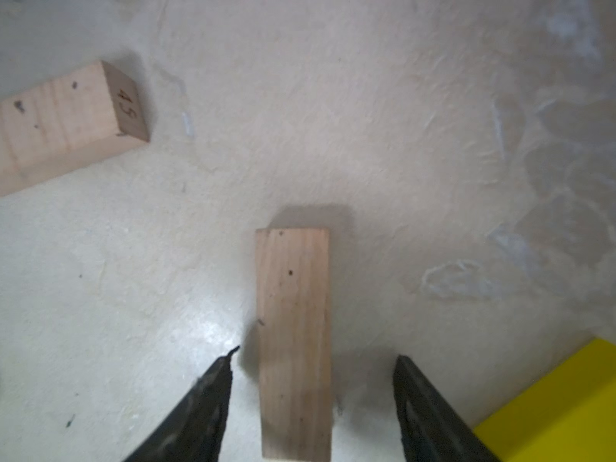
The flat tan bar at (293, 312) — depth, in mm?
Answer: Approx. 87 mm.
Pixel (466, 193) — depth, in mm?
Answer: Approx. 92 mm.
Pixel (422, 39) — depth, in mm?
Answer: Approx. 91 mm.
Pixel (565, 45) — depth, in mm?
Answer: Approx. 85 mm.
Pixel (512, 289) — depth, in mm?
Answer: Approx. 92 mm.
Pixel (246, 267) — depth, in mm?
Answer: Approx. 103 mm.
